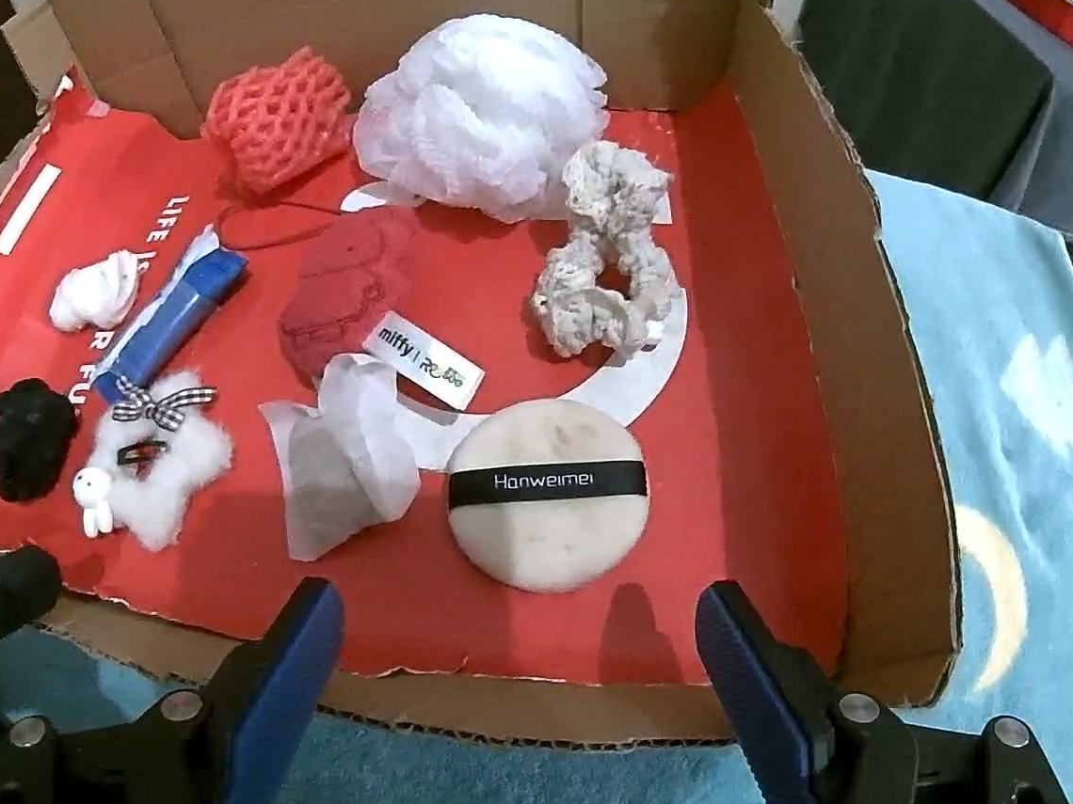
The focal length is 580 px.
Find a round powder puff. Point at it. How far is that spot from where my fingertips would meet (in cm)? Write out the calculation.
Where the fingertips would meet: at (520, 596), depth ≈ 12.9 cm
Round powder puff: at (551, 496), depth ≈ 14.9 cm
Forward = object depth - fingertip depth = 14.9 - 12.9 = 2.0 cm
Right of the fingertips ≈ 0.8 cm
Down from the fingertips ≈ -2.1 cm
Total distance = sqrt(forward^2 + right^2 + down^2) = sqrt(2.0^2 + 0.8^2 + (-2.1)^2) = 3.0 cm
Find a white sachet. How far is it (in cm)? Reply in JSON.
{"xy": [348, 454], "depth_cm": 14.7}
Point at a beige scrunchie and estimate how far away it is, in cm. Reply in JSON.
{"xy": [607, 266], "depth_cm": 18.7}
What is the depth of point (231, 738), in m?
0.064
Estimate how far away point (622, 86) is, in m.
0.234
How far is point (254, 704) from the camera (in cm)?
7.1
